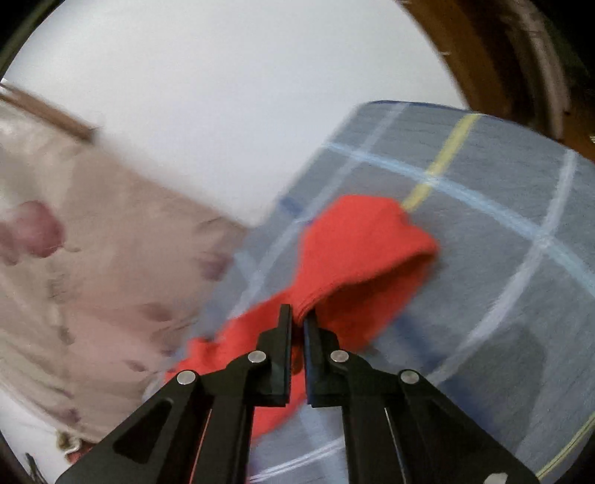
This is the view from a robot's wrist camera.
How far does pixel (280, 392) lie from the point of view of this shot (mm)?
Roughly 66mm from the viewpoint.
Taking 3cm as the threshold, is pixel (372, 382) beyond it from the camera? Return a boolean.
True
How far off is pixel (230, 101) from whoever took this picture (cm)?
Close to 24.2cm.
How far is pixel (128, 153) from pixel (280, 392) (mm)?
My estimate is 323mm.
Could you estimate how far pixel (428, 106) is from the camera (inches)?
It's 8.2in away.
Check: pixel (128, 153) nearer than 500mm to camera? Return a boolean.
True
